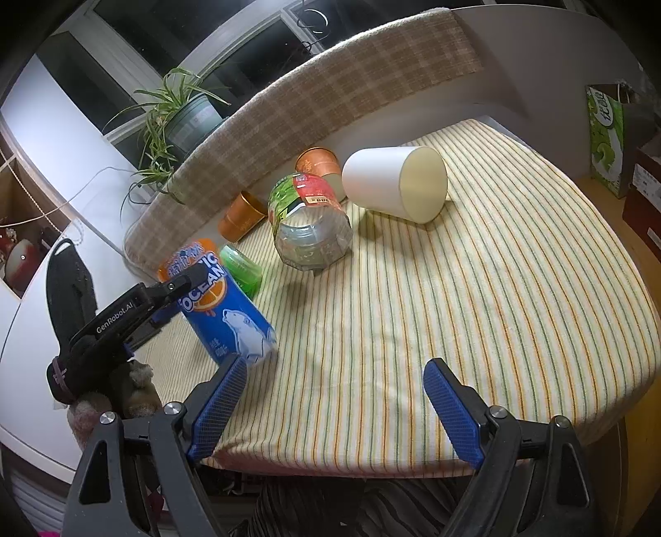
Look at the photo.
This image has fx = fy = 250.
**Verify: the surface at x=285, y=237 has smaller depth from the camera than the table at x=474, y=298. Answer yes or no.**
No.

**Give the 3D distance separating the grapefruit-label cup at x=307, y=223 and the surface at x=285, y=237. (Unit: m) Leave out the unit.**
0.025

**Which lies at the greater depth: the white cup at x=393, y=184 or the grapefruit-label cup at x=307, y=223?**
grapefruit-label cup

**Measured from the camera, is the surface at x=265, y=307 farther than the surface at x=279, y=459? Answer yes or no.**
Yes.

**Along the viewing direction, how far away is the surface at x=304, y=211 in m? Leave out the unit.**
0.230

